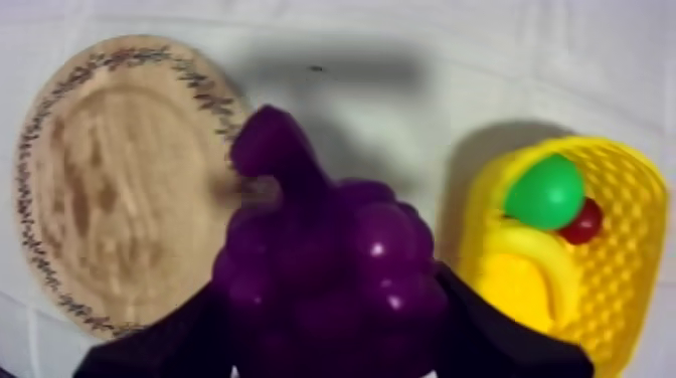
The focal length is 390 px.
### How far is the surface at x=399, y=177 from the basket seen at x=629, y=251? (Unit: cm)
22.2

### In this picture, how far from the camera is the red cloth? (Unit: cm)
No red cloth in view.

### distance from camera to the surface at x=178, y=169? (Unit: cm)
32.4

